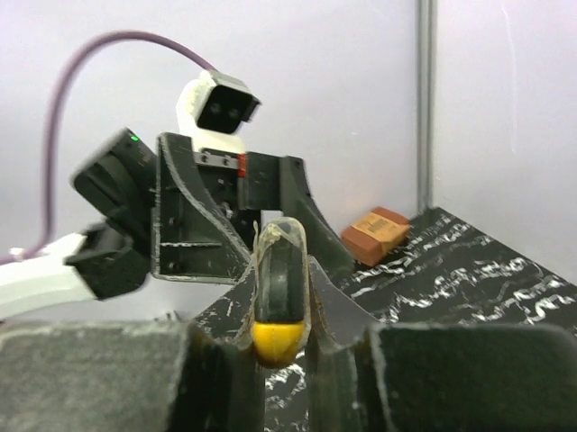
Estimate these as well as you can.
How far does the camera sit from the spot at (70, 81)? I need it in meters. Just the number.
0.560

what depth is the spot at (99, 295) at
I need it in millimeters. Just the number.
353

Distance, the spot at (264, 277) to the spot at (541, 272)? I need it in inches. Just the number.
32.6

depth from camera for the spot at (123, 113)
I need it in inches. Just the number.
24.2

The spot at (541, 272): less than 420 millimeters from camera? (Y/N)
N

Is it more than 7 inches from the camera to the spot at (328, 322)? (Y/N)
N

